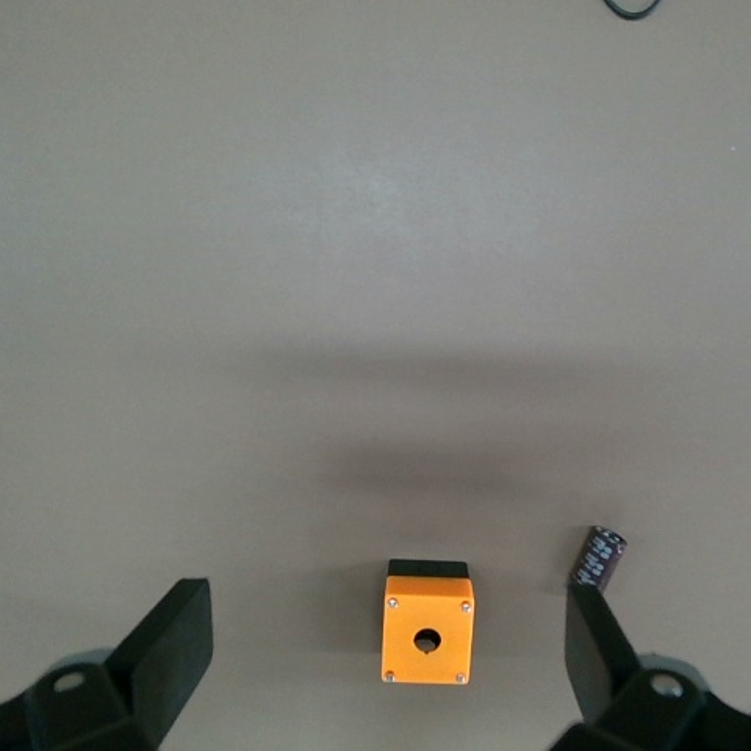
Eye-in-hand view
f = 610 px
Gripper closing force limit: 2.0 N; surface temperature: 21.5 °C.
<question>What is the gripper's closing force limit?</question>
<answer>The gripper's closing force limit is 2.0 N.</answer>
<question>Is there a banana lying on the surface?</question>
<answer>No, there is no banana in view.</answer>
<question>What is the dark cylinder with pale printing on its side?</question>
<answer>It looks like an electrolytic capacitor.</answer>
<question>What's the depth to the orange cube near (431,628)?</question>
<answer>485 millimetres</answer>
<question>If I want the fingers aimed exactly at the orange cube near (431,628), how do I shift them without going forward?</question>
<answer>right 11 millimetres / down 178 millimetres</answer>
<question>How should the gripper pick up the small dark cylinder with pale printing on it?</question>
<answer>Gently, by its sides.</answer>
